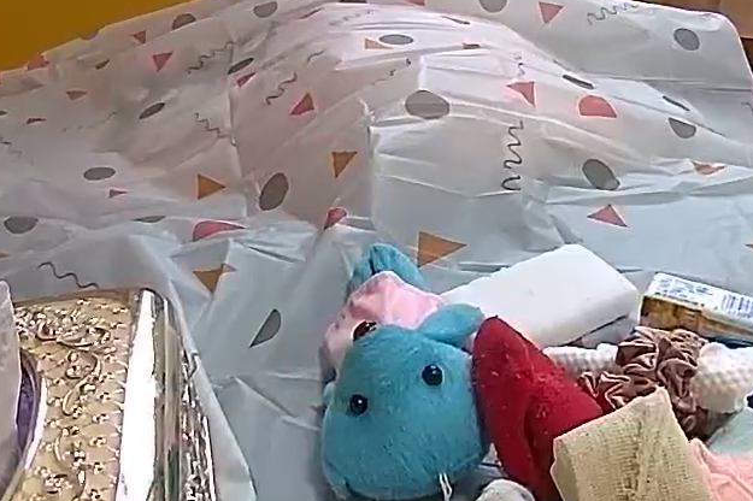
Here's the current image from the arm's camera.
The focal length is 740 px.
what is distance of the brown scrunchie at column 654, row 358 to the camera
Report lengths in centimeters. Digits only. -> 30.7
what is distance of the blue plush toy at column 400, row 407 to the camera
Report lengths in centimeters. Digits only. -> 29.1
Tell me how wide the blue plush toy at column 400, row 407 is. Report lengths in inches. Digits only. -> 2.5
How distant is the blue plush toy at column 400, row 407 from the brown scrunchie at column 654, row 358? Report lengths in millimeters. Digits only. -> 108
